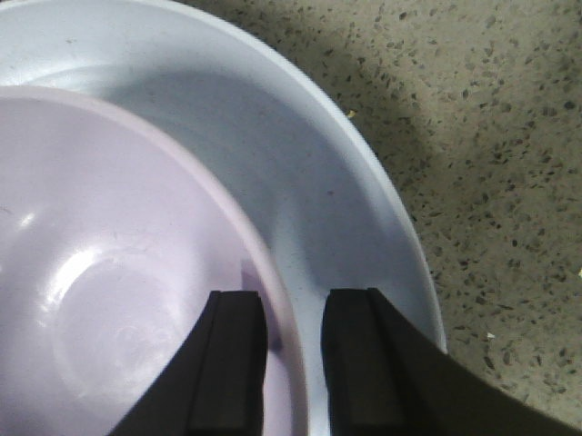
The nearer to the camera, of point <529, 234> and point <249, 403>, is point <249, 403>.
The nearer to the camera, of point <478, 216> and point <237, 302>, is point <237, 302>.
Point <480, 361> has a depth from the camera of one hundred thirty-eight millimetres.
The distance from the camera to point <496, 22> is one hundred forty-five millimetres.
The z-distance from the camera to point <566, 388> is one hundred thirty-three millimetres.
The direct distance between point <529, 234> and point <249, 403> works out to one hundred seven millimetres.
